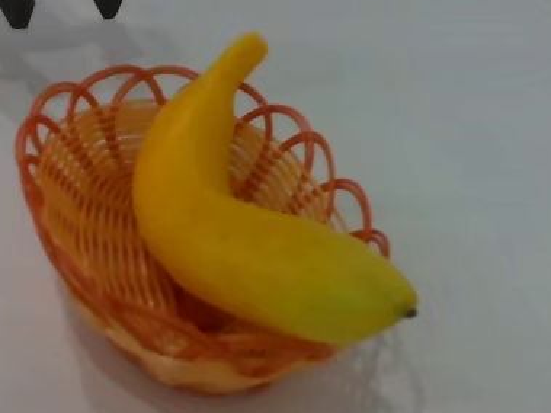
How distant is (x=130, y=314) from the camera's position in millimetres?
265

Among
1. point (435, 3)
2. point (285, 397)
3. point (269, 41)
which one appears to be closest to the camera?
point (285, 397)

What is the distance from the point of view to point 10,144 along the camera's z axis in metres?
0.415

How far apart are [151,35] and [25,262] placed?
23.2 centimetres

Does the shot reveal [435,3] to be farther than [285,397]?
Yes

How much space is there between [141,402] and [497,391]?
0.127 m

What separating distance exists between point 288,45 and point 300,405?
0.303 metres

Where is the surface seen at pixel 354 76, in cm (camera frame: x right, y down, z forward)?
(4.7, -7.8, 52.8)

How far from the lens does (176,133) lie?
0.334 meters

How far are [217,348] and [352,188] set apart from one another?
0.131m

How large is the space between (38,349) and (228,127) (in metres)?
0.114

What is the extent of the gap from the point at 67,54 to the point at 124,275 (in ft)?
0.705

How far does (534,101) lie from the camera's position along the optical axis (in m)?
0.531

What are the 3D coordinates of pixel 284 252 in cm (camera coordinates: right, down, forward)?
(0.3, 1.4, 26.2)

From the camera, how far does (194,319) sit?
1.054 feet

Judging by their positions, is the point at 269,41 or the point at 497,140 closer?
the point at 497,140

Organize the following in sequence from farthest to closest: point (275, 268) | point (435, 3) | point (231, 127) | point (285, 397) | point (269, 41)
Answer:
point (435, 3) → point (269, 41) → point (231, 127) → point (285, 397) → point (275, 268)

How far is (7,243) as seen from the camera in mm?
354

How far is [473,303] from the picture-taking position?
14.25 inches

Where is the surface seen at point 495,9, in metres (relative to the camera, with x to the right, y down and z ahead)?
(0.160, -0.144, 0.653)

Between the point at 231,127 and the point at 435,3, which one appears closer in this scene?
the point at 231,127

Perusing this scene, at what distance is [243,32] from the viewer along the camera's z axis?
1.838 feet

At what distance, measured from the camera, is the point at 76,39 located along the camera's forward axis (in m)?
0.519
